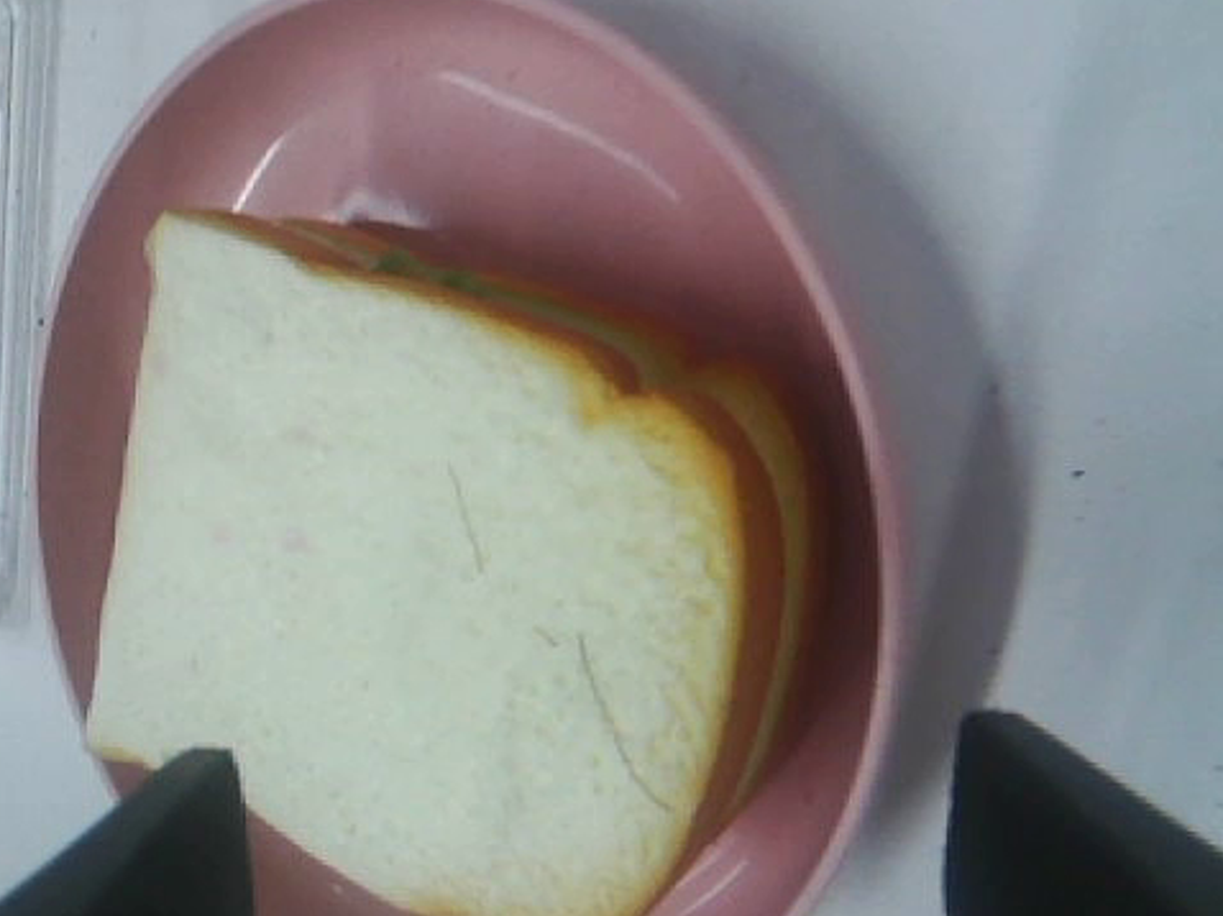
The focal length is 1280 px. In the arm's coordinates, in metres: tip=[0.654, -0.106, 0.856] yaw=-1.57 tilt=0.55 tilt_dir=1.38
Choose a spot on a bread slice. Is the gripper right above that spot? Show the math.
Bread slice: pixel (446, 574)
Spot straight below the gripper: (881, 550)
Error right in the image ≈ -0.061 m
Error up in the image ≈ -0.006 m
Image right, in the arm's axes = (cos(yaw), sin(yaw)) = (cos(-1.57), sin(-1.57)) = (0.001, -1.000)
Image up, in the arm's axes = (-sin(yaw), cos(yaw)) = (1.000, 0.001)
Move = error right × image right + error up × image up = -0.061 × (0.001, -1.000) + (-0.006) × (1.000, 0.001) = (-0.006, 0.061) m
New position = tip + move = (0.654, -0.106) + (-0.006, 0.061) = (0.648, -0.045) m
Length of the move = √((-0.006)² + 0.061²) = 0.061 m
Lined up (within 0.02 m)? 0.061 ≥ 0.02, so no
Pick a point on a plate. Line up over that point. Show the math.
Plate: pixel (461, 108)
Spot straight below the gripper: (881, 550)
Error right in the image ≈ -0.093 m
Error up in the image ≈ 0.068 m
Image right, in the arm's axes = (cos(yaw), sin(yaw)) = (cos(-1.57), sin(-1.57)) = (0.001, -1.000)
Image up, in the arm's axes = (-sin(yaw), cos(yaw)) = (1.000, 0.001)
Move = error right × image right + error up × image up = -0.093 × (0.001, -1.000) + 0.068 × (1.000, 0.001) = (0.068, 0.093) m
New position = tip + move = (0.654, -0.106) + (0.068, 0.093) = (0.722, -0.013) m
Length of the move = √(0.068² + 0.093²) = 0.115 m
Already lined up (within 0.02 m)? 0.115 ≥ 0.02, so no
